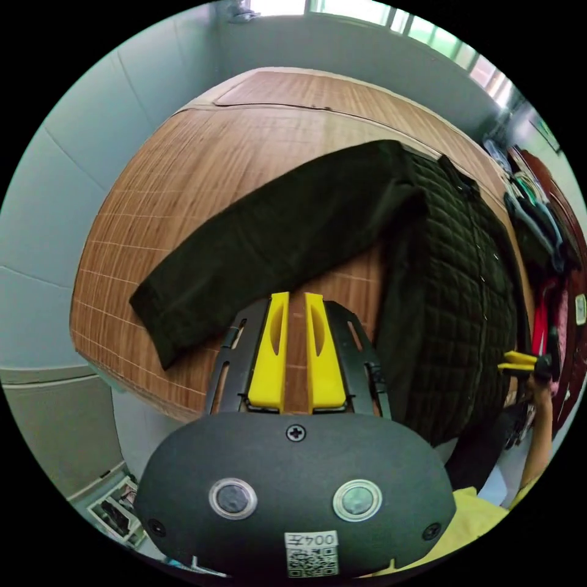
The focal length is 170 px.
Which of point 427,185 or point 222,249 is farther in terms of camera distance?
point 427,185

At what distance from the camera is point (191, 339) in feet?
0.626

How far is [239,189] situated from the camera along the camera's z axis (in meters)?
0.250

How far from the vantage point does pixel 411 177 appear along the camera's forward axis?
26.4cm

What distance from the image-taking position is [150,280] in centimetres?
19.7

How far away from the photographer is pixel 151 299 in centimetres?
19.4

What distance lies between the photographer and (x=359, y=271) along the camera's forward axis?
0.238 metres

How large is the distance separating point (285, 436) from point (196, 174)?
1.330ft

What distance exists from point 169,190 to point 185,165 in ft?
0.245

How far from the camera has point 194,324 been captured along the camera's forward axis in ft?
0.640

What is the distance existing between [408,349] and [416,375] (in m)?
0.046

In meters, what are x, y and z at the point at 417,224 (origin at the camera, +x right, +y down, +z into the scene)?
(0.219, -0.132, 0.245)

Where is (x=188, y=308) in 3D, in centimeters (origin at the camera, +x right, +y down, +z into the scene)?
(-13.9, 1.3, 19.8)

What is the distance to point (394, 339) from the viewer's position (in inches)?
8.13

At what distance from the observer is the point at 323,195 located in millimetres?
244

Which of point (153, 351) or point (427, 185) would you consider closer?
point (153, 351)

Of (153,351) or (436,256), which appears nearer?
(153,351)

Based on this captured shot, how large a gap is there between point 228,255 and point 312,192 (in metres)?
0.165

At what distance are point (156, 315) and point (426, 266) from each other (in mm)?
420

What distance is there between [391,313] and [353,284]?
0.067 meters

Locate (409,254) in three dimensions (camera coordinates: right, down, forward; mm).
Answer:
(181, -69, 231)
